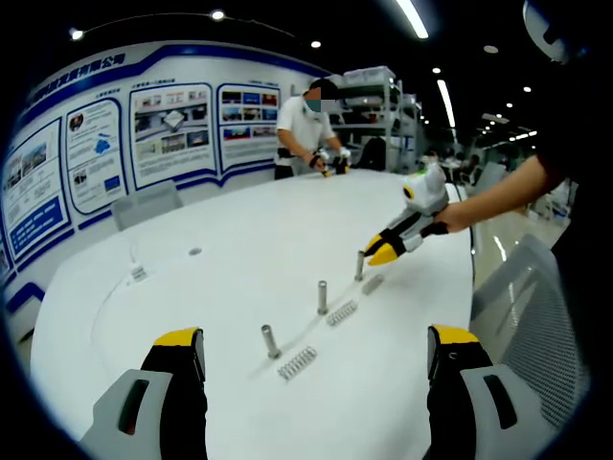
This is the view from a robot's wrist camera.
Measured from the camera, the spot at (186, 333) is 3.4 inches away.
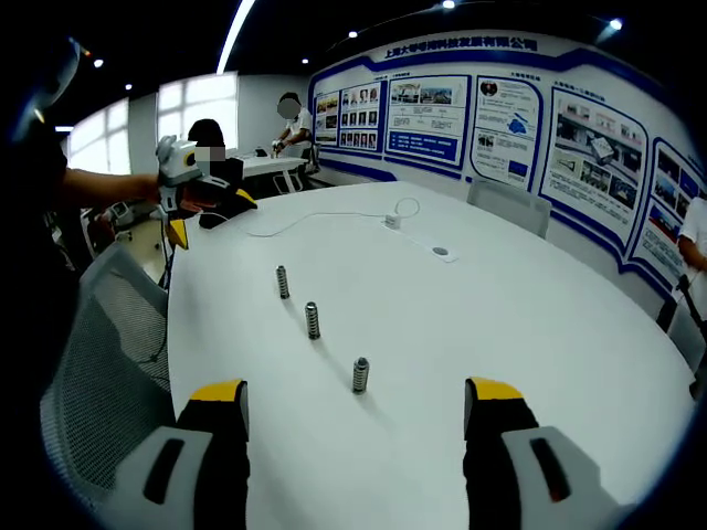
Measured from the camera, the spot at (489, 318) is 13.9 inches away.
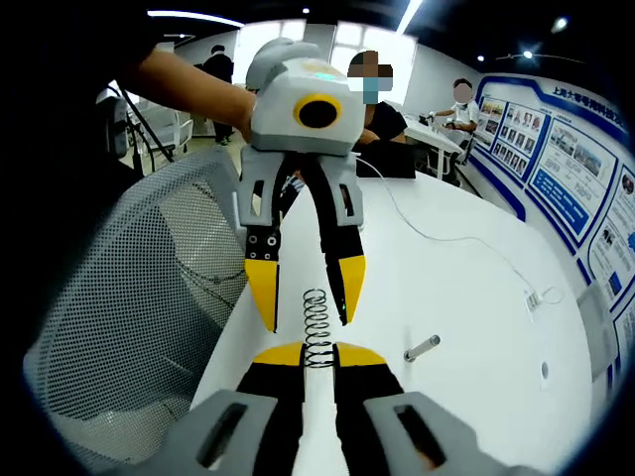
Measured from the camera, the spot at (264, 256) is 5.1 inches away.
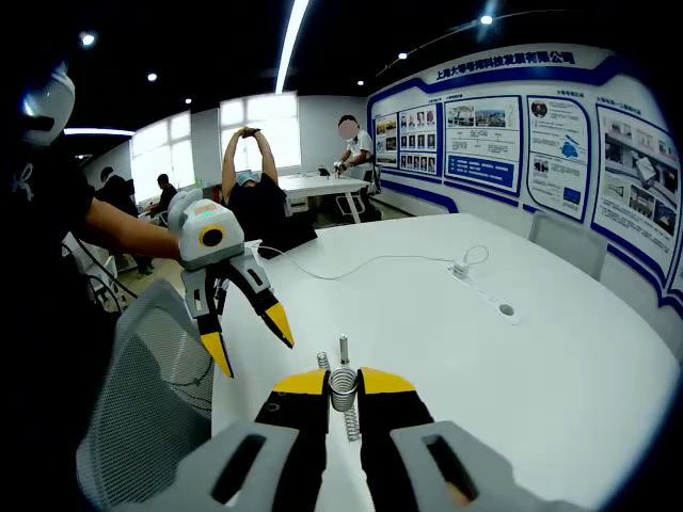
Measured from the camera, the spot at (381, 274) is 22.7 inches away.
